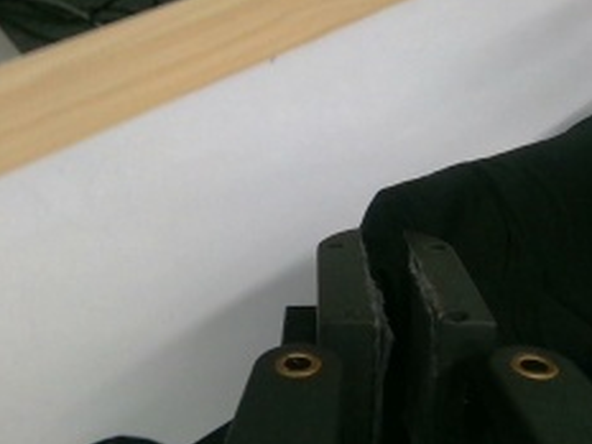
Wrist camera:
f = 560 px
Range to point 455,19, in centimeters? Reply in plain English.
Maybe 27.7 centimetres.
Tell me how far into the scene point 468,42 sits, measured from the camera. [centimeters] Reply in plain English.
About 26.5 centimetres.
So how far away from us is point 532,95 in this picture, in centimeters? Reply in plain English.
24.1 centimetres.
